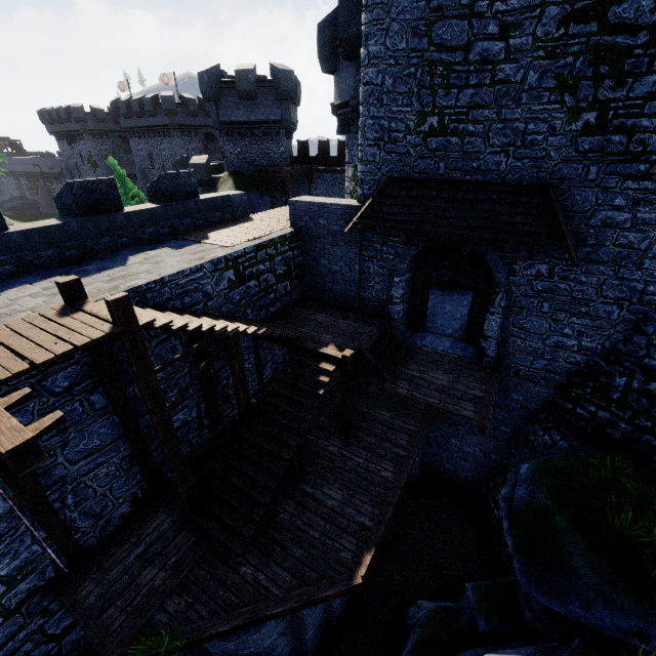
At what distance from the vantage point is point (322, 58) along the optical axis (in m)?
15.4

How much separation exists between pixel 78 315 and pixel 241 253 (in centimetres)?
505

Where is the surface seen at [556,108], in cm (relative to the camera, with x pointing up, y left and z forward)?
(509, -528, 759)

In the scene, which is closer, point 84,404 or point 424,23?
point 84,404

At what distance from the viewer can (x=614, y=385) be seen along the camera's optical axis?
8.98 metres

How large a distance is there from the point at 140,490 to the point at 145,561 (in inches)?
70.0

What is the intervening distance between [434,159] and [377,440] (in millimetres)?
8897

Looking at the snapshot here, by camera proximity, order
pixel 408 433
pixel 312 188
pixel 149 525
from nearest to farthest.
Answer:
pixel 149 525, pixel 408 433, pixel 312 188

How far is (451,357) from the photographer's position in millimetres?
11352

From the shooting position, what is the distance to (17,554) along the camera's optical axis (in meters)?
6.88

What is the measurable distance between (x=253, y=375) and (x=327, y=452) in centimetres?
390

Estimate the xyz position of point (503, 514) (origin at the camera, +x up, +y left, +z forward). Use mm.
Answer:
(-4888, -4618, 8617)

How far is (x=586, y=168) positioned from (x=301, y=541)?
37.6 ft

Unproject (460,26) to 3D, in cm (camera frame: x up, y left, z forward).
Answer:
(720, -317, 782)

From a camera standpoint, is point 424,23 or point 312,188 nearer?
point 424,23

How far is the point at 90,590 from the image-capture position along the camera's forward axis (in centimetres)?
751

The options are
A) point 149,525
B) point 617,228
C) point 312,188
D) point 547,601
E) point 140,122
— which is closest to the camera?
point 547,601

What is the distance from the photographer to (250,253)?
34.7ft

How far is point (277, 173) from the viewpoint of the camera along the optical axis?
27.4 meters

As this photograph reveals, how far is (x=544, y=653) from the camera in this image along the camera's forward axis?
7.14 m

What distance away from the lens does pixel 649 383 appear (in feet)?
27.5

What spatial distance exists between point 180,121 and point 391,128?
3940 cm

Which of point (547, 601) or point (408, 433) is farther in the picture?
point (408, 433)
